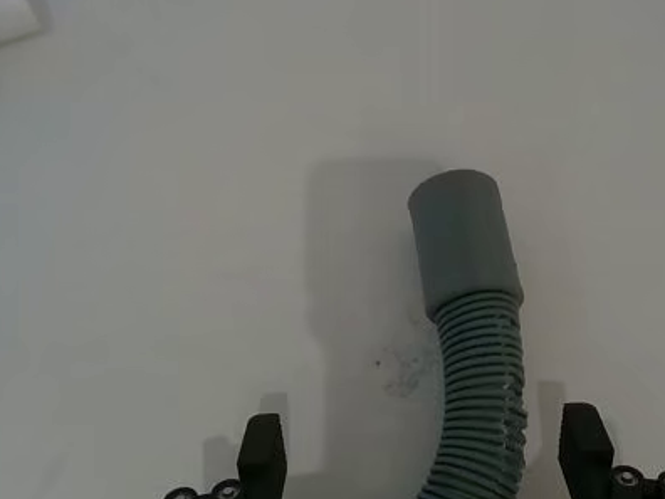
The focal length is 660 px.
- closer to camera (pixel (x=509, y=471) vs pixel (x=546, y=61)): pixel (x=509, y=471)
- distance camera to pixel (x=118, y=273): 0.209 meters
- farthest of pixel (x=94, y=178) and pixel (x=514, y=351): pixel (x=94, y=178)
